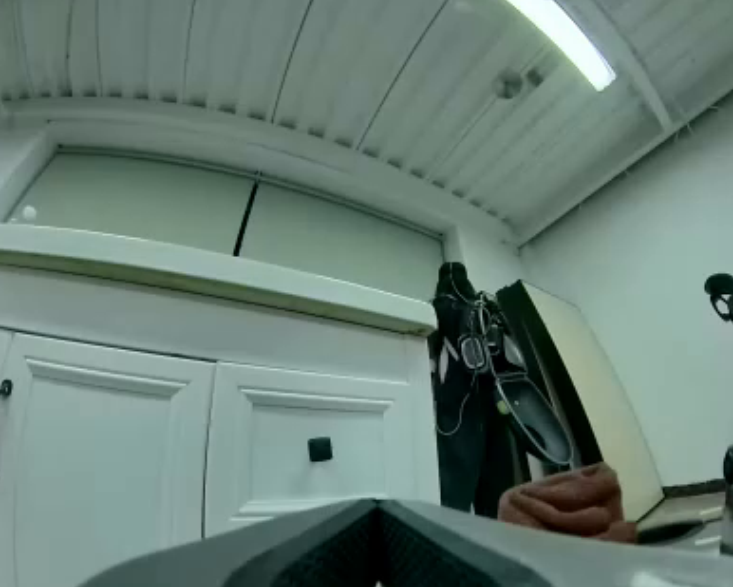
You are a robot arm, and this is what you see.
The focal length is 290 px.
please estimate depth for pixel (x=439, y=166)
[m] ~2.534 meters.
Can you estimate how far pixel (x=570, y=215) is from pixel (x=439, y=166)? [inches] ~56.4 inches.
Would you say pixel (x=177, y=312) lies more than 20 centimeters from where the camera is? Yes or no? Yes.
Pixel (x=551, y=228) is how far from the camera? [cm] ~275.1 centimeters.
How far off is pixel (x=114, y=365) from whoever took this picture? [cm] ~27.8 centimeters.
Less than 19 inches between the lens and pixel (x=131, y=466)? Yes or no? Yes.
